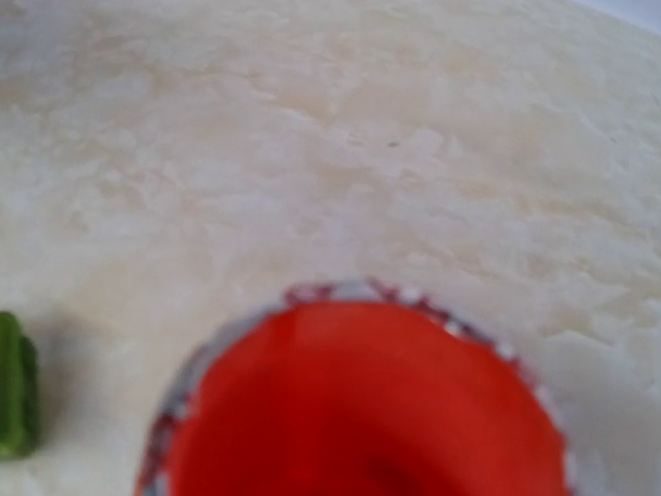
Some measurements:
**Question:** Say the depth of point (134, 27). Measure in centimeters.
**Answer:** 27.4 centimeters

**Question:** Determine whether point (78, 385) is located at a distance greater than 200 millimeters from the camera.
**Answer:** no

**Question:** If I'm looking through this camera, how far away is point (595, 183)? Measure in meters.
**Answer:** 0.230 meters

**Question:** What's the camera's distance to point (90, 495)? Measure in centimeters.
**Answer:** 13.6 centimeters

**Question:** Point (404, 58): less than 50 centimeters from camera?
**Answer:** yes

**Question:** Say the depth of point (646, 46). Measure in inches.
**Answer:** 12.5 inches

